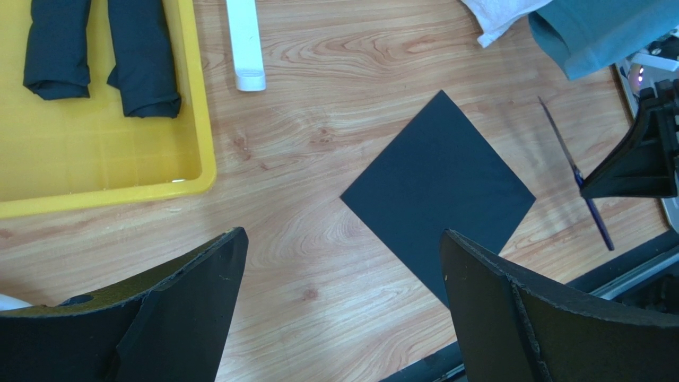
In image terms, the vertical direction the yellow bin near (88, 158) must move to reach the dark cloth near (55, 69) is up.
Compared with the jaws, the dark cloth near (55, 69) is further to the left in the image.
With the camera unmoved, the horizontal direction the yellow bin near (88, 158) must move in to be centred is right.
